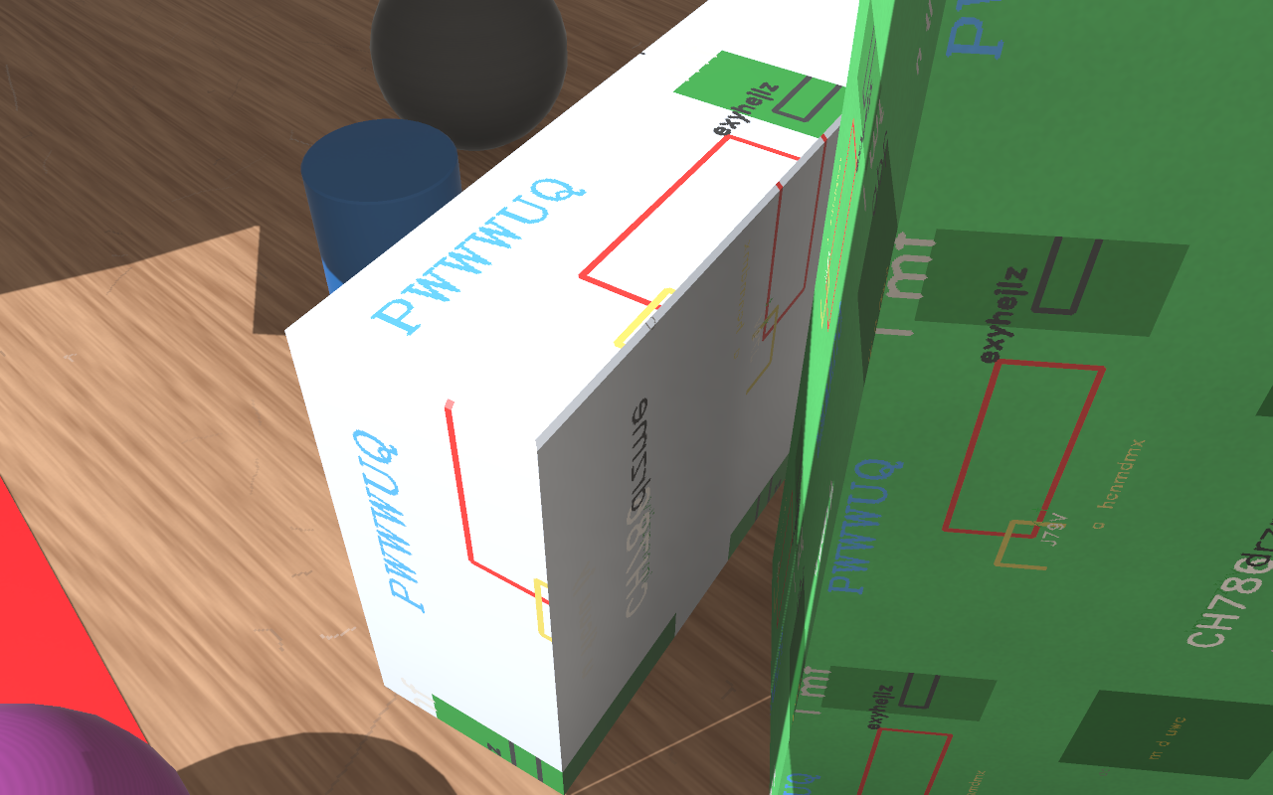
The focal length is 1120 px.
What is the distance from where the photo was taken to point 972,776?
0.555 ft

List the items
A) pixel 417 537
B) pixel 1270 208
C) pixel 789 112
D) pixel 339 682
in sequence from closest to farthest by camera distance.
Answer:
pixel 1270 208, pixel 417 537, pixel 789 112, pixel 339 682

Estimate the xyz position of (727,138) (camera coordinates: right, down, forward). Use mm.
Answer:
(15, -42, 180)

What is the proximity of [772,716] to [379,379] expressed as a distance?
0.101m

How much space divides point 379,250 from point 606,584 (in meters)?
0.102

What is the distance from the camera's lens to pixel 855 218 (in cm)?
13.3

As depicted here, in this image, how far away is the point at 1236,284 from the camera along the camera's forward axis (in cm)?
10.2

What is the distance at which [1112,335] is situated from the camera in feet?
0.352

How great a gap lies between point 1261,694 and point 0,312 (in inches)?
11.28

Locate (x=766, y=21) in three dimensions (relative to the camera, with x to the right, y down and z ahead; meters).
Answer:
(0.024, -0.070, 0.209)

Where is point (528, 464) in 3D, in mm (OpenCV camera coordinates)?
(-13, 8, 135)

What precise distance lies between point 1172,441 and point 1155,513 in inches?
0.46

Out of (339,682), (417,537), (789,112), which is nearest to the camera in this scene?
(417,537)

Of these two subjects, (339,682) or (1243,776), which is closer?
(1243,776)

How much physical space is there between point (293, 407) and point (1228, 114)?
0.215 metres

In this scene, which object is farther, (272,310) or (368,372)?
(272,310)

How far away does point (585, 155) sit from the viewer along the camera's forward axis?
0.577 ft

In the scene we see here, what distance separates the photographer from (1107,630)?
140mm

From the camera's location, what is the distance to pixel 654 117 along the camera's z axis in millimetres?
184

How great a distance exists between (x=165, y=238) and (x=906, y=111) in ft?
0.848

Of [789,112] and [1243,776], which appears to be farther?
[789,112]

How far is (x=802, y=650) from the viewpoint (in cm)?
15.8

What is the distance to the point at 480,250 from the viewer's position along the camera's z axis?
158 mm
